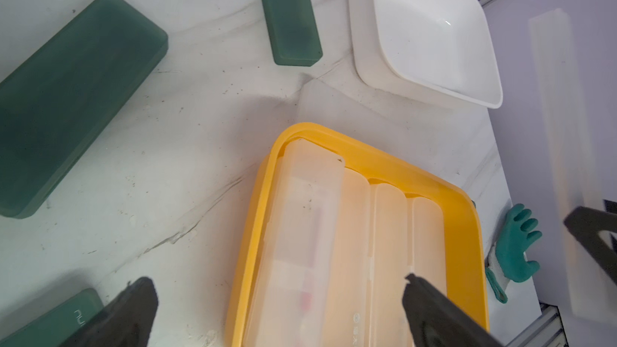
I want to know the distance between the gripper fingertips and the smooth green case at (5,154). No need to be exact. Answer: 23 cm
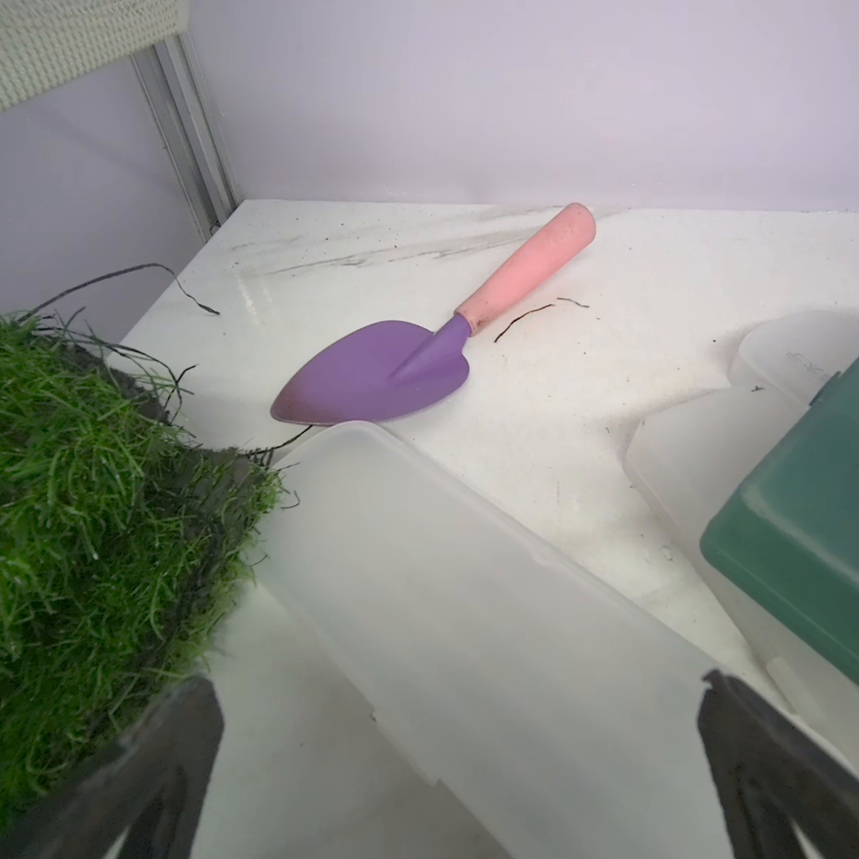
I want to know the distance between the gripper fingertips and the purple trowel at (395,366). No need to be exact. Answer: 18 cm
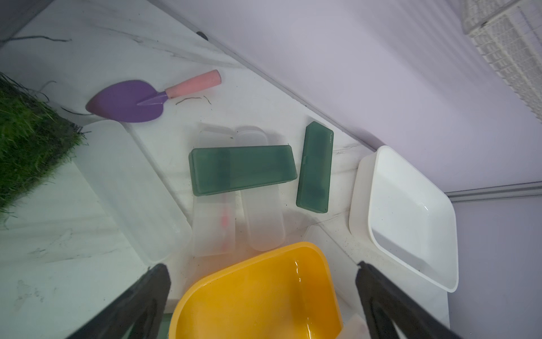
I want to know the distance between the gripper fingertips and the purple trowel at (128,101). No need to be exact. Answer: 35 cm
